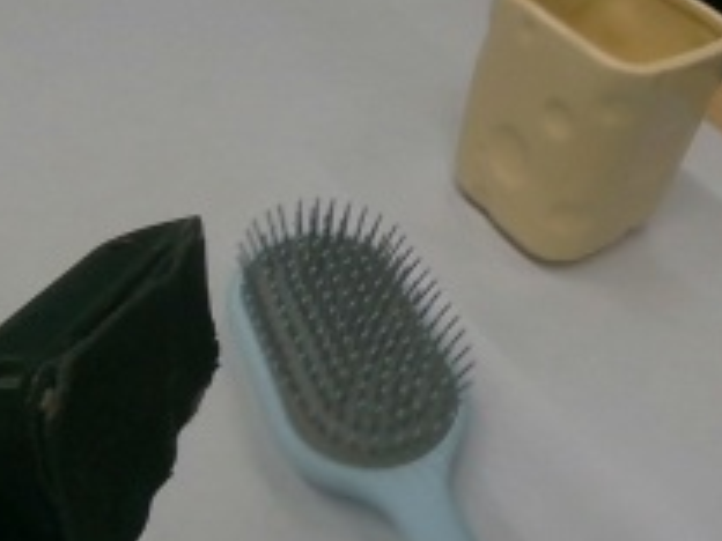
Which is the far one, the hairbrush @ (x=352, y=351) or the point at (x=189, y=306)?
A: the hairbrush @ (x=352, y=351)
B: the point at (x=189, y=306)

A

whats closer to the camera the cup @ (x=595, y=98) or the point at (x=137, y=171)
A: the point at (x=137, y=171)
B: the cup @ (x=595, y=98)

B

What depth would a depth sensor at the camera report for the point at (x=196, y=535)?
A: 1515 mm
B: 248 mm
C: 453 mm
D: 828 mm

B

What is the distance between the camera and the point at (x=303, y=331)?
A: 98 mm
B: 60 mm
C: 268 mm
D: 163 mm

C

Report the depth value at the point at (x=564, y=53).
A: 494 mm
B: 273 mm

B

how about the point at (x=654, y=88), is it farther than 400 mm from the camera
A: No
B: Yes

A

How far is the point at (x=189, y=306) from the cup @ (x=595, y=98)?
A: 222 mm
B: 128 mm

A

